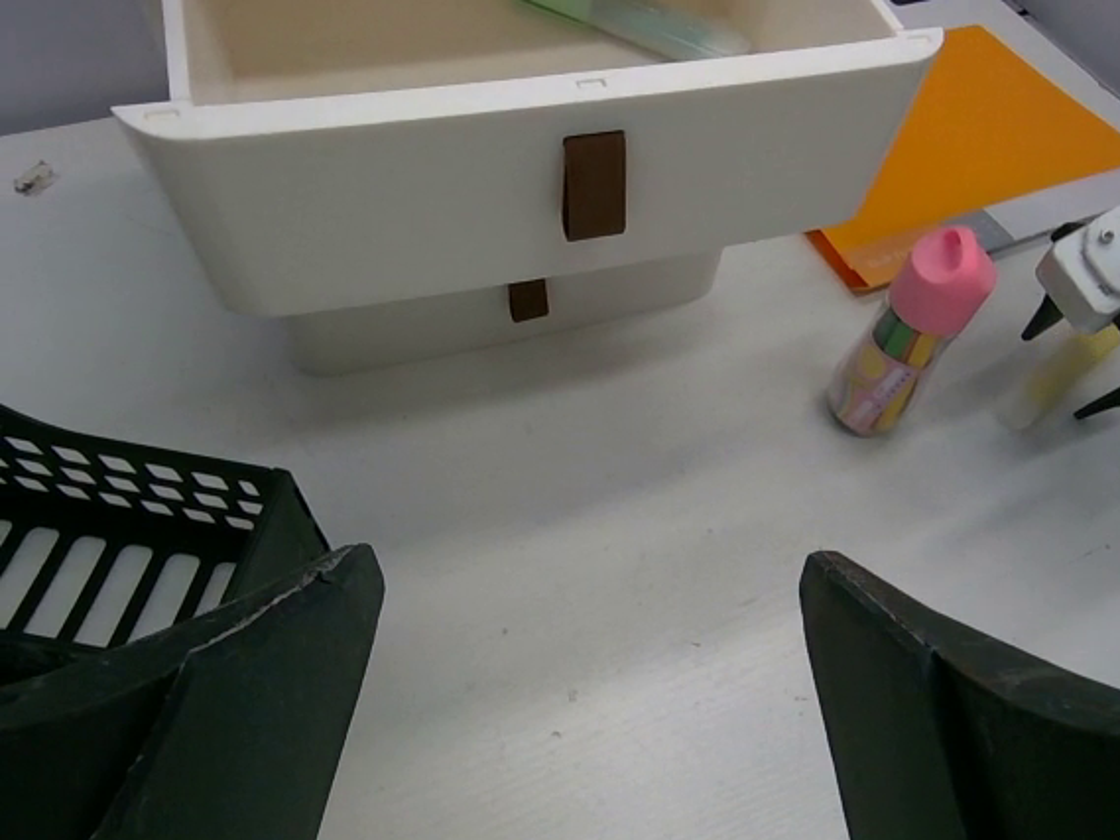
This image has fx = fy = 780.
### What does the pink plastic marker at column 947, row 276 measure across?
3.7 cm.

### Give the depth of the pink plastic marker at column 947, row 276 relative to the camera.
35.3 cm.

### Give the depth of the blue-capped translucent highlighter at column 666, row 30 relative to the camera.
34.4 cm.

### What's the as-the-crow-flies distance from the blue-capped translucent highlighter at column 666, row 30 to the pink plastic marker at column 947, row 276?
16.9 cm.

